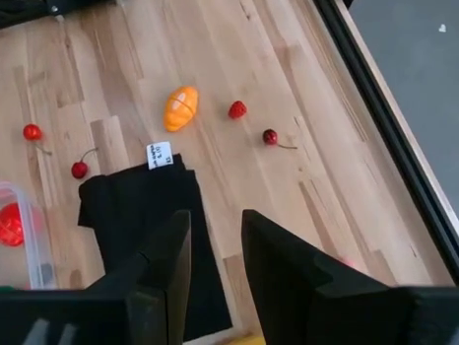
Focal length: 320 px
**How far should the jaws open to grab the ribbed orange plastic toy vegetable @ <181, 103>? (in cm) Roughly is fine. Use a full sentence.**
The real-world width of the ribbed orange plastic toy vegetable @ <181, 103> is close to 4 cm.

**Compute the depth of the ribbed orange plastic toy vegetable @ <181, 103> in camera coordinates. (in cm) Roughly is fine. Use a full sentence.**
Looking through the camera, the ribbed orange plastic toy vegetable @ <181, 103> is about 46 cm away.

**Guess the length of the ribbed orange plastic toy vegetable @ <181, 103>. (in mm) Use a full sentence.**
Along its longest axis, the ribbed orange plastic toy vegetable @ <181, 103> measures 64 mm.

